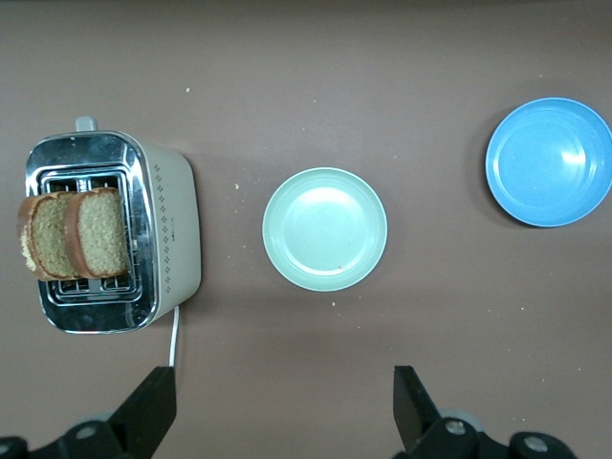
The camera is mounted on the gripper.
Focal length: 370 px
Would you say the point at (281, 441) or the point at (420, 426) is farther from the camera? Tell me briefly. I think the point at (281, 441).
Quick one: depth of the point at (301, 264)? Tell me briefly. It's roughly 0.612 meters from the lens.
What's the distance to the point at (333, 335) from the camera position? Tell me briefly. 0.626 meters or so.
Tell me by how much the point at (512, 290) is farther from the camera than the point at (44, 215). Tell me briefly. By about 0.189 meters.
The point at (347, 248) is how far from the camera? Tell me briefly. 0.606 meters.
